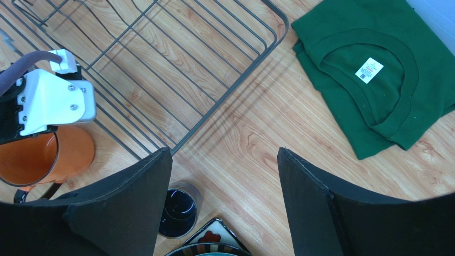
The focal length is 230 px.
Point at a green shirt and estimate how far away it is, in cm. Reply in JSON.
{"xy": [351, 31], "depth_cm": 37.3}
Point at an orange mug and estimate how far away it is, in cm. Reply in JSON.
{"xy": [46, 158], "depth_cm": 34.8}
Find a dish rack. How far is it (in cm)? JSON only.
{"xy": [168, 52], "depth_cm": 39.3}
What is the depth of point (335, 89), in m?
0.374
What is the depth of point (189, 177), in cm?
37.3
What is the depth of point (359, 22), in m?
0.373
